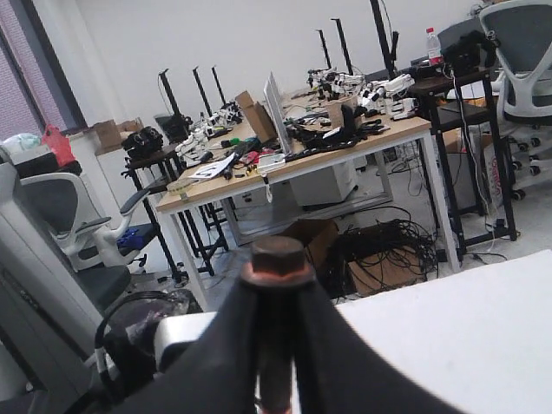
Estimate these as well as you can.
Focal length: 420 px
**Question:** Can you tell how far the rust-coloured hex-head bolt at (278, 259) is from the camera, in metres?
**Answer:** 0.103

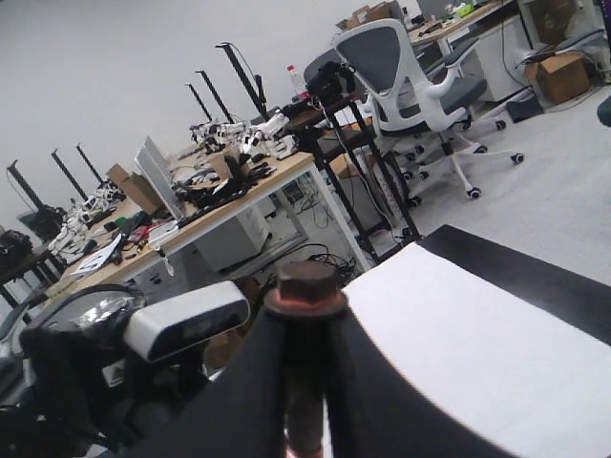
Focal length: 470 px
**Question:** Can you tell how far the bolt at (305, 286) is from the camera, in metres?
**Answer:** 0.103

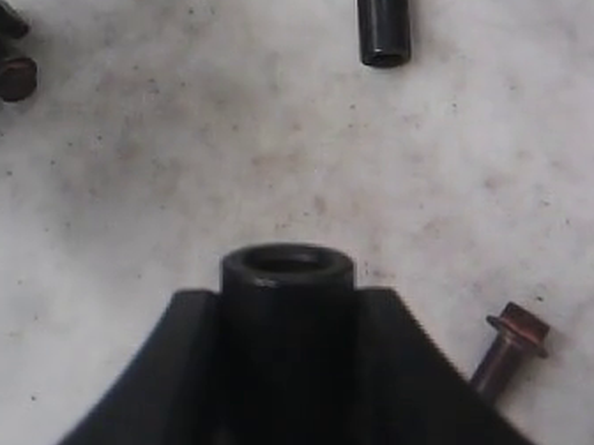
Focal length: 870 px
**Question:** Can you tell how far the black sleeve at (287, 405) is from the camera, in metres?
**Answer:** 0.109

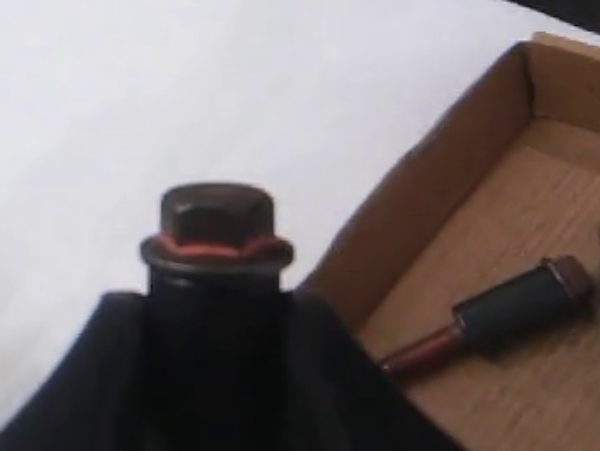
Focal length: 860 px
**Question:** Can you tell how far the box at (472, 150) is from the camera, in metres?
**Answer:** 0.337

